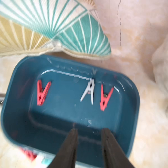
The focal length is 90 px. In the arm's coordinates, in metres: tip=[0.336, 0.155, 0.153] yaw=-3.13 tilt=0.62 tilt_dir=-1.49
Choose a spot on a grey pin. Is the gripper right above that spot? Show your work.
Grey pin: pixel (89, 92)
Going straight down, the gripper lands at: (91, 114)
Error right in the image ≈ -0.006 m
Error up in the image ≈ 0.051 m
Image right, in the arm's axes = (cos(yaw), sin(yaw)) = (cos(-3.13), sin(-3.13)) = (-1.000, -0.012)
Image up, in the arm's axes = (-sin(yaw), cos(yaw)) = (0.012, -1.000)
Move = error right × image right + error up × image up = -0.006 × (-1.000, -0.012) + 0.051 × (0.012, -1.000) = (0.007, -0.051) m
Target = tip + move = (0.336, 0.155) + (0.007, -0.051) = (0.343, 0.104) m
Distance to move = √(0.007² + (-0.051)²) = 0.051 m
Lined up (within 0.02 m)? 0.051 ≥ 0.02, so no
